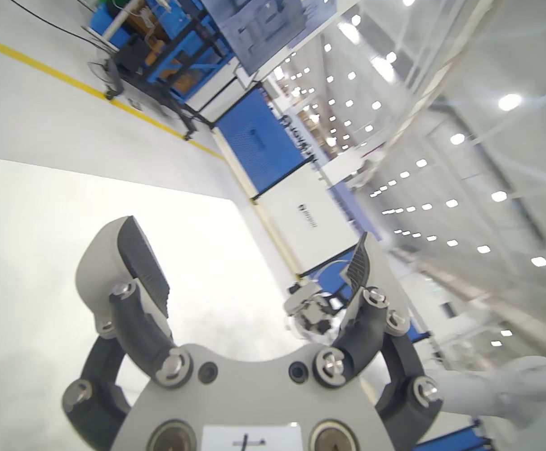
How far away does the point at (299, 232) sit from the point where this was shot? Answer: 3184 millimeters
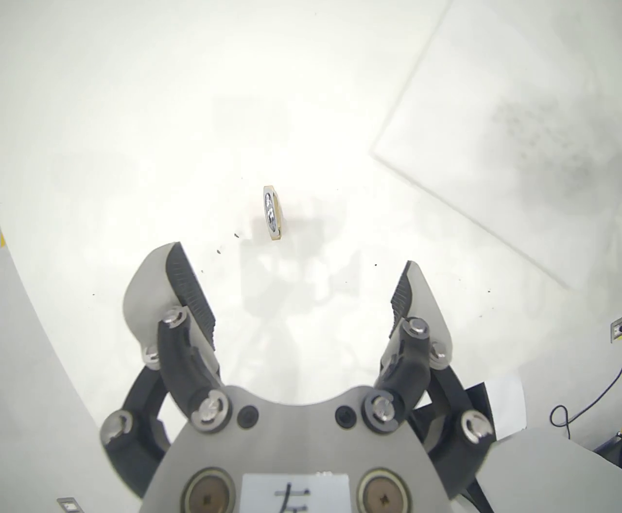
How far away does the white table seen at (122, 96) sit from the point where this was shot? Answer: 202 millimeters
